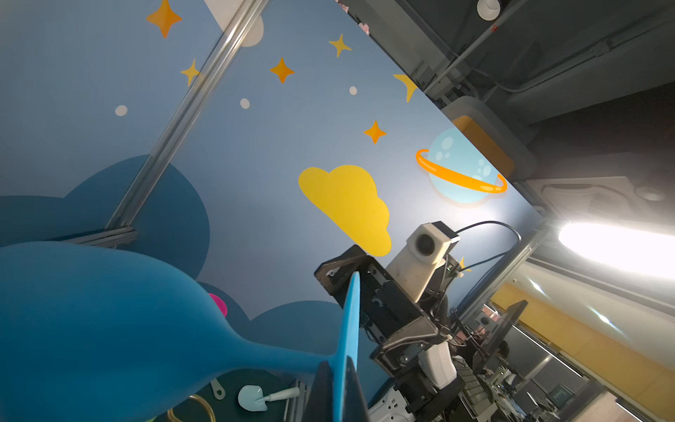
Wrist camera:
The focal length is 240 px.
The distance from the camera to point (146,199) minus the distance to point (73,177) comes out to 20 cm.
The range from the camera to point (93,313) is 10 cm.
The distance between the lens and point (461,135) is 73 cm.
